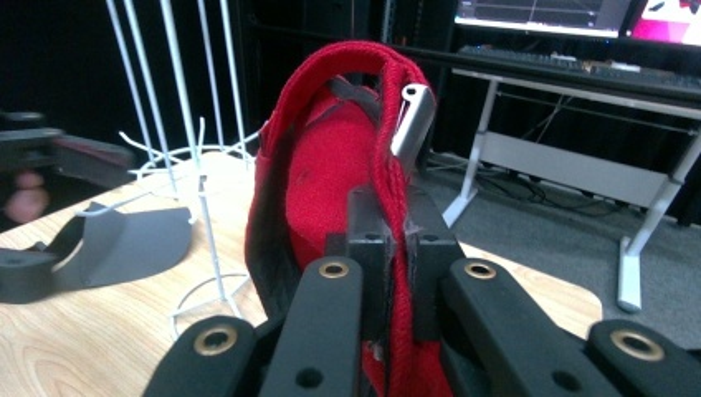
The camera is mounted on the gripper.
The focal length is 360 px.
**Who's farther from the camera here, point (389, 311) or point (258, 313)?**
point (258, 313)

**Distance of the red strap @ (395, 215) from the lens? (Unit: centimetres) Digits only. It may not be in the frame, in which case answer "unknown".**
9.0

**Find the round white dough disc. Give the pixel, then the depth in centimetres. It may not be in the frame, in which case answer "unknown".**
unknown

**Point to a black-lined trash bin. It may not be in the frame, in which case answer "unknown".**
unknown

